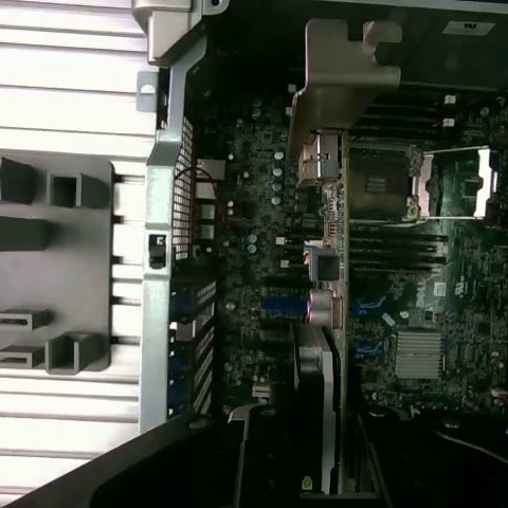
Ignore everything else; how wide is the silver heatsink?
Roughly 44 mm.
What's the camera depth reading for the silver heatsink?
Roughly 394 mm.
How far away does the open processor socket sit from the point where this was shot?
Roughly 382 mm.
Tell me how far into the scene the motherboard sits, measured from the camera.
Roughly 395 mm.
